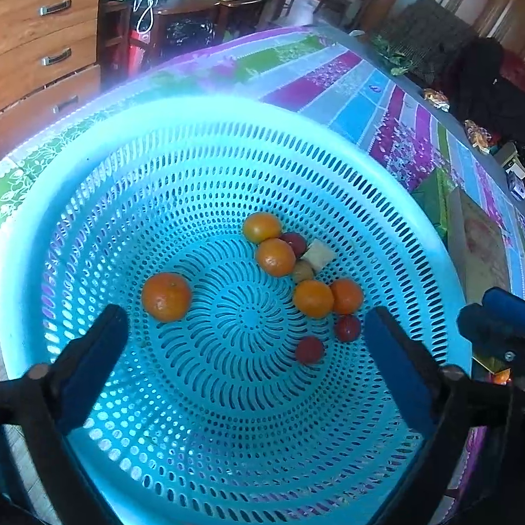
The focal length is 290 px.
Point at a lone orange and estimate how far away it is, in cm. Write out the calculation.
Position in the image: (167, 295)
Edge pixels: (166, 272), (166, 322)
Span in the image = 322 - 272 = 50 px
Actual span ≈ 3.9 cm
Depth = focal length * actual span / span in the image = 290 * 3.9 / 50 = 22.6 cm
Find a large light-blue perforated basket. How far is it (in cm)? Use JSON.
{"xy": [198, 443], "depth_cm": 17.6}
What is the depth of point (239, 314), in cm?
25.5
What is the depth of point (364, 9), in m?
1.458
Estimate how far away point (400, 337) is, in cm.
8.3
